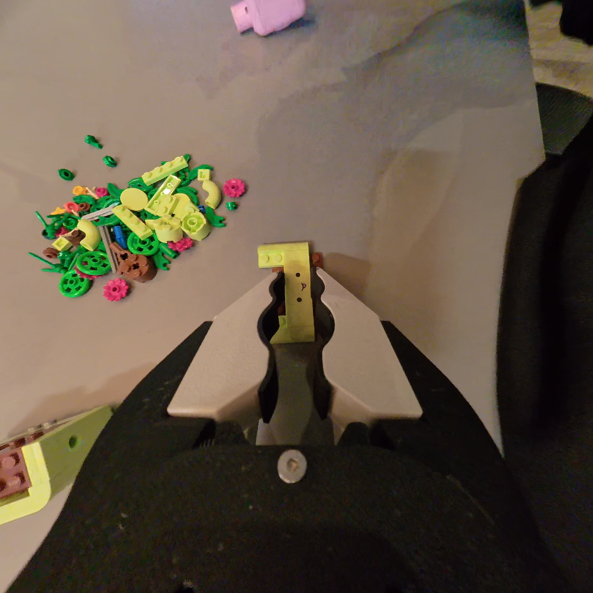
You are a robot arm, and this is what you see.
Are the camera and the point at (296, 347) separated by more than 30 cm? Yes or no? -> No
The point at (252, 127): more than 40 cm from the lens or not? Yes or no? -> No
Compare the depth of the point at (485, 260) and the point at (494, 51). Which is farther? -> The point at (494, 51), it's more distant.
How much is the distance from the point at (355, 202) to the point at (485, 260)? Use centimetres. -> approx 9.2 cm
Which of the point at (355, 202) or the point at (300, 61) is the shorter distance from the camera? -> The point at (355, 202) is in front.
